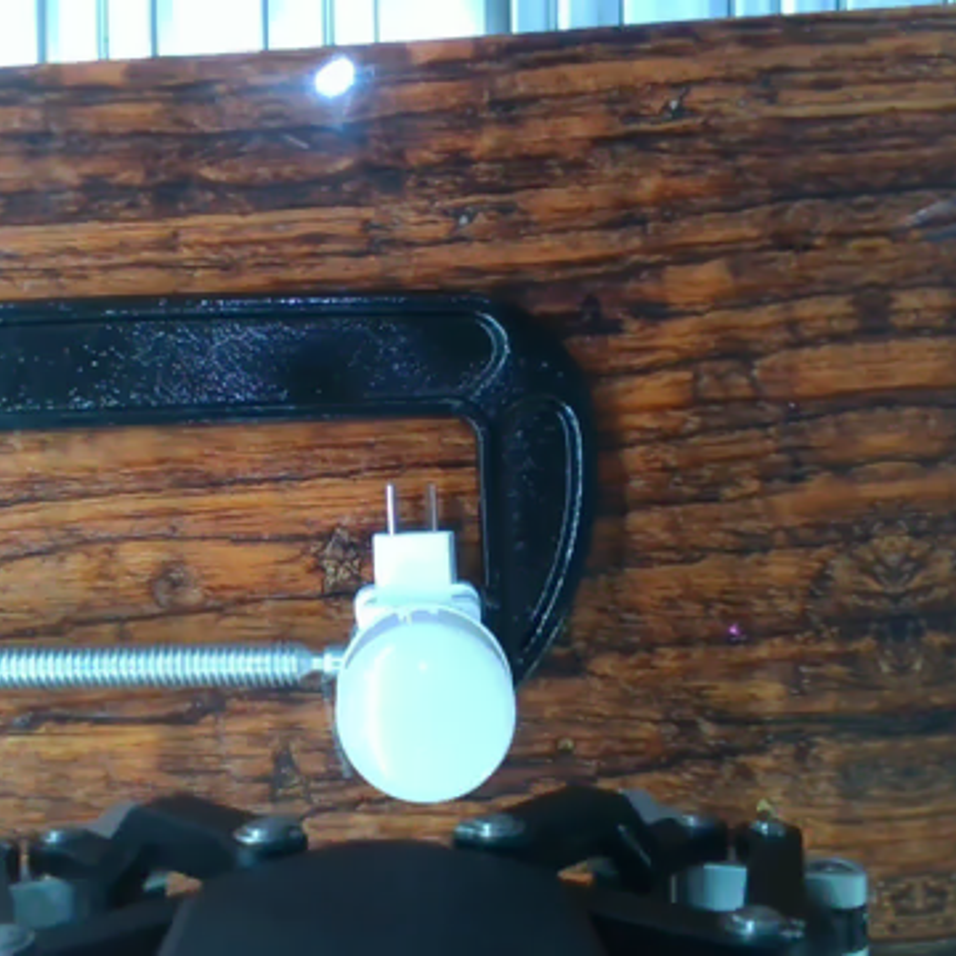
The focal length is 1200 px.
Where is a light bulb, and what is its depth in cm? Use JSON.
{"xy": [423, 705], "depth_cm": 31.7}
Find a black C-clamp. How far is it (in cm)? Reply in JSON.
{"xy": [158, 365], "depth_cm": 41.0}
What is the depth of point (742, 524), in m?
0.42
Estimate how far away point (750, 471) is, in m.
0.42
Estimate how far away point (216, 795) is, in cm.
42.1
